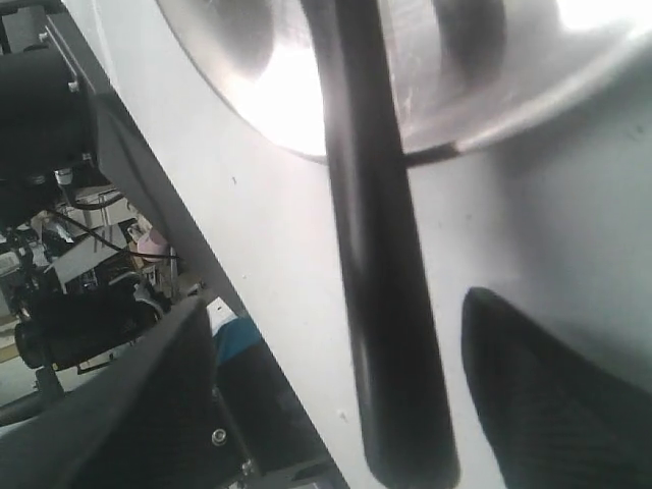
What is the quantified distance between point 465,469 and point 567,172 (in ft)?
0.34

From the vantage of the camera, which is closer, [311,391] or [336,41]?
[336,41]

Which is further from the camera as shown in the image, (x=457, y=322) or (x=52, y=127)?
(x=52, y=127)

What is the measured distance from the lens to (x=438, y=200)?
135 mm

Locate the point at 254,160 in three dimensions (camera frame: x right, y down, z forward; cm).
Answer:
(-3.2, -2.8, 22.4)

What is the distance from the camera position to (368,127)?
97 millimetres

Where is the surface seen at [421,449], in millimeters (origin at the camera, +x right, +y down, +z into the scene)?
(17, 40, 89)

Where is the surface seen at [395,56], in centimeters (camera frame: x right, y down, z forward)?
(1.8, -4.2, 12.6)

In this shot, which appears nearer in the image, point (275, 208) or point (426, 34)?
point (426, 34)

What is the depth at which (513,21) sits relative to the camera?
98mm

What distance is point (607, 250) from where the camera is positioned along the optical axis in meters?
0.10

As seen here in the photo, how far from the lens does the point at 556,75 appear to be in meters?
0.09

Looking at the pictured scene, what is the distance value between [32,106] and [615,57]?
450mm

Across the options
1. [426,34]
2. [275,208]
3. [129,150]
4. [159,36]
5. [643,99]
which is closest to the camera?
[643,99]

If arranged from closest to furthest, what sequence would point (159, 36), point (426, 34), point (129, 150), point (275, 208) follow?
1. point (426, 34)
2. point (275, 208)
3. point (159, 36)
4. point (129, 150)

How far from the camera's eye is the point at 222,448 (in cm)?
31.9

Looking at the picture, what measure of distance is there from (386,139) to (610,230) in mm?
47

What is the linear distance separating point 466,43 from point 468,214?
0.04 meters

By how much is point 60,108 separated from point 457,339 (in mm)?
414

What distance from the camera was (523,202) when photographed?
11.3 centimetres

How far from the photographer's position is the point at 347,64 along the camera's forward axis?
9.8 cm

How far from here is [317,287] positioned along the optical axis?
20.7 centimetres

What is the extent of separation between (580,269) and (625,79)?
0.04 m
